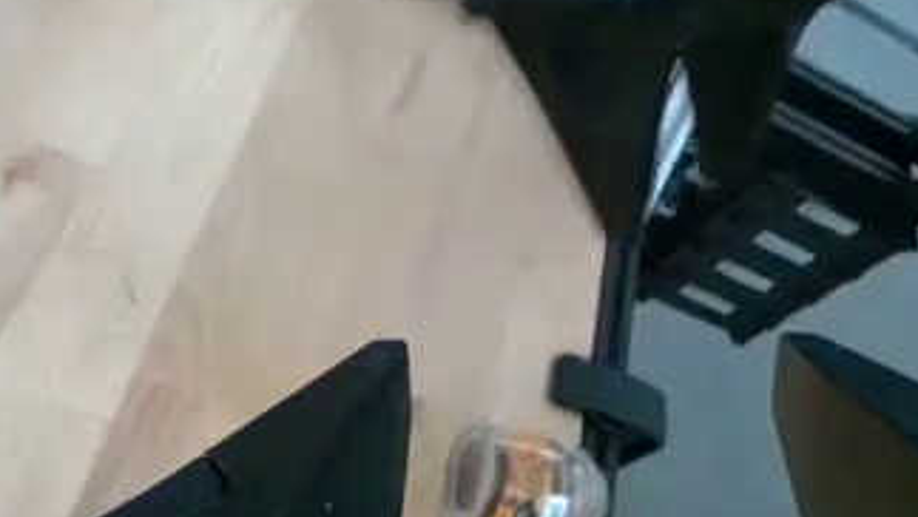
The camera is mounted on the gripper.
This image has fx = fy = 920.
1. Tell me the horizontal and vertical moves to align the end effector with the jar @ (518, 484).
0.004 m left, 0.164 m down
2. How much more must the gripper move forward for its fingers to be level with the jar @ (518, 484)?
0.196 m
